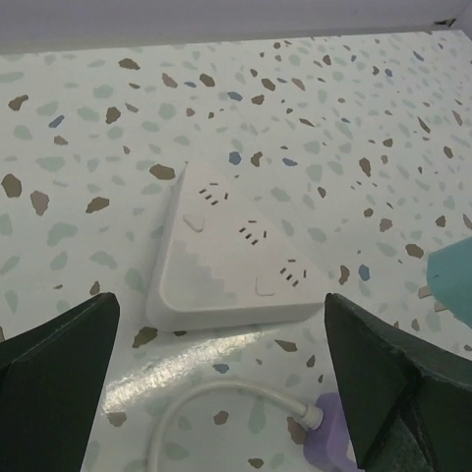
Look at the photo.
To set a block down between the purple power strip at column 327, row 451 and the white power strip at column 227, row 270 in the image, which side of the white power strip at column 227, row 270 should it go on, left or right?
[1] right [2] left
[1]
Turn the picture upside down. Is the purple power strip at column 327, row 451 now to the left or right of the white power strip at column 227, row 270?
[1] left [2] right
[1]
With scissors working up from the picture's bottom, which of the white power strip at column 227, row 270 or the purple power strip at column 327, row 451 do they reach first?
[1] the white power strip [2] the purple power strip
[2]
